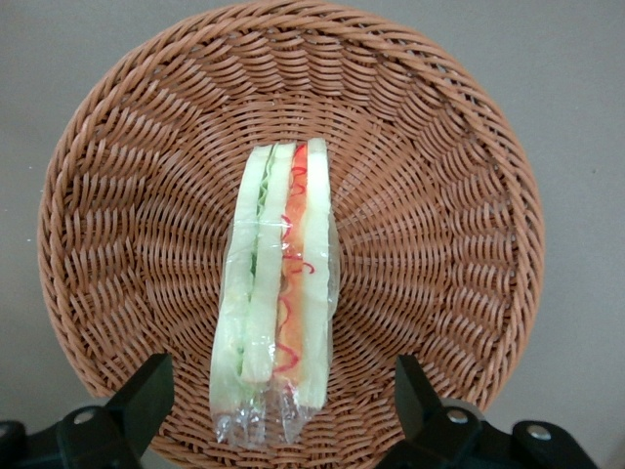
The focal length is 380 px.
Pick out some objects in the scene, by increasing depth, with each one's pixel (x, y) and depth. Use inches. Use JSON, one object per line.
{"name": "wrapped sandwich", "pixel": [270, 361], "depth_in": 6.0}
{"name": "brown wicker basket", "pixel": [437, 201], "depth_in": 9.9}

